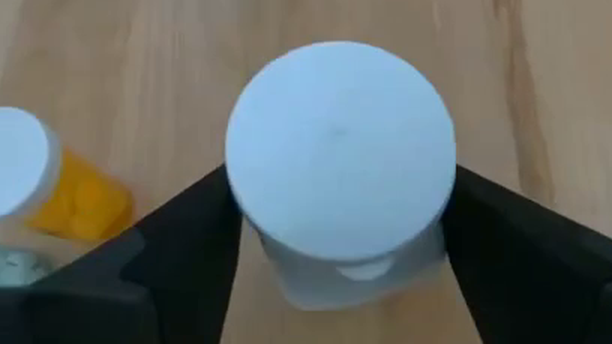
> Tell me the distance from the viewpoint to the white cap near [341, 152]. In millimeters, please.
81 mm
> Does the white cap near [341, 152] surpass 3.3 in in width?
Nope
